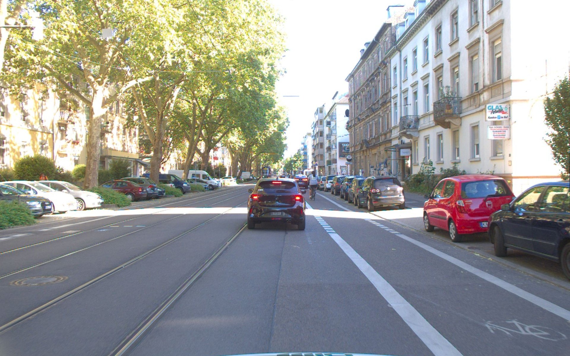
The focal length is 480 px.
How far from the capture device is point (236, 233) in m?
12.8

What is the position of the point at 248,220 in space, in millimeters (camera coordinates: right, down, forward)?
(-1421, 1495, 16463)

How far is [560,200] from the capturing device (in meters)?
7.82

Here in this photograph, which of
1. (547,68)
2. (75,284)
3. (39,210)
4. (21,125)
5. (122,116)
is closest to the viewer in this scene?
(75,284)

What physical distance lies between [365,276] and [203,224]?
8.90 m

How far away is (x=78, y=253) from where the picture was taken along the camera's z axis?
975cm

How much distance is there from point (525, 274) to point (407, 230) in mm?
6646

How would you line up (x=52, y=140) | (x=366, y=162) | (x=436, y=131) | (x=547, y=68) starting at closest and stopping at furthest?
1. (x=547, y=68)
2. (x=436, y=131)
3. (x=52, y=140)
4. (x=366, y=162)

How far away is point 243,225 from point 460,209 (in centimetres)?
652

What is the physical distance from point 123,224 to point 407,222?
377 inches

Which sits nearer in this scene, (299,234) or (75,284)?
(75,284)

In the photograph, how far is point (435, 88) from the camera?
32.8 meters

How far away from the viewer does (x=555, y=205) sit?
8.00m

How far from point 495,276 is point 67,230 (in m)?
12.1

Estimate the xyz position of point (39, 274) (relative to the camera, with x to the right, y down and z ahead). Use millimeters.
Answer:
(-4002, 1520, 7686)

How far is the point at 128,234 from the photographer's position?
42.3 feet

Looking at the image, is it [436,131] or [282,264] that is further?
[436,131]

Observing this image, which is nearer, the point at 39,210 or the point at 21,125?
the point at 39,210

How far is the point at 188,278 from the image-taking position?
718 centimetres

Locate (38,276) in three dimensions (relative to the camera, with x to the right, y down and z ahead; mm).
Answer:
(-3900, 1504, 7450)

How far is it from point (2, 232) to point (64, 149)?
36617 millimetres

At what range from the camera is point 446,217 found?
40.1 feet

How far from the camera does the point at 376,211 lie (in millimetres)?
21802
